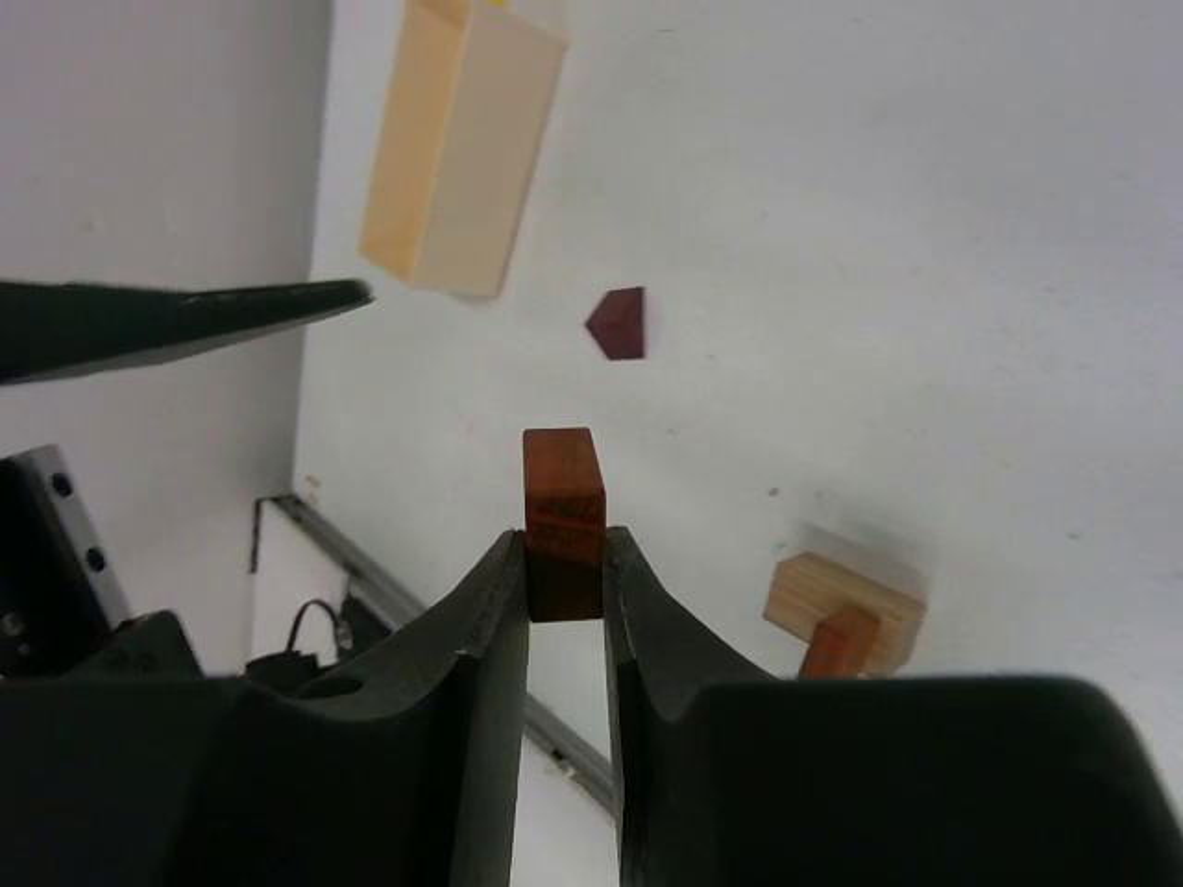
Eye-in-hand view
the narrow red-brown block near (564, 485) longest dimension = 4cm
